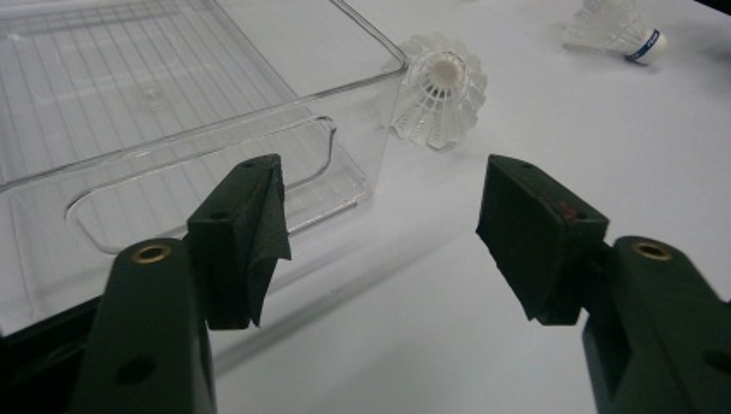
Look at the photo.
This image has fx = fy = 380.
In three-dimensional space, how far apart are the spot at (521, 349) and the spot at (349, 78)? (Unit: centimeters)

The distance is about 20.1 cm.

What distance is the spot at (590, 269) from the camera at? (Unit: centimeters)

I'd estimate 7.7 cm.

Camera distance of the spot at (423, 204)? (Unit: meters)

0.206 m.

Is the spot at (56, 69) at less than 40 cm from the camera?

yes

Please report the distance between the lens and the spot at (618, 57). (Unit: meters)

The camera is 0.340 m from the spot at (618, 57).

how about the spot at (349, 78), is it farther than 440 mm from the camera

no

